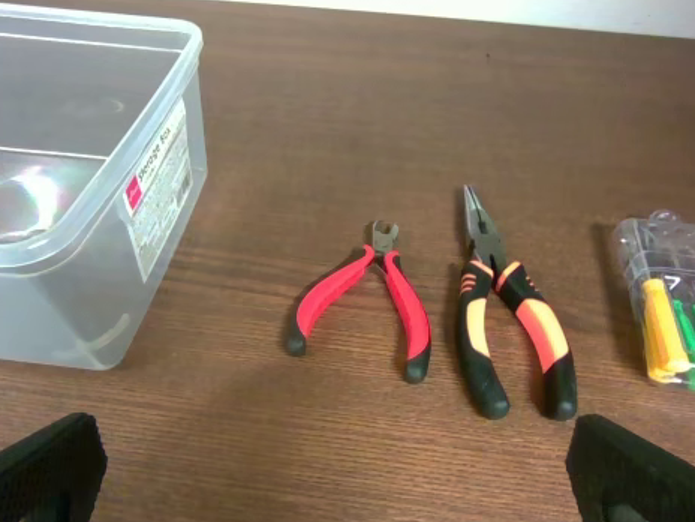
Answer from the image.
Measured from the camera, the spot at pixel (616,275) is 0.30 meters away.
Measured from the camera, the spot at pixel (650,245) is 0.29 meters away.
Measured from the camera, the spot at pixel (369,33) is 0.52 meters away.
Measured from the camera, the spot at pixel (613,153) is 0.39 meters away.
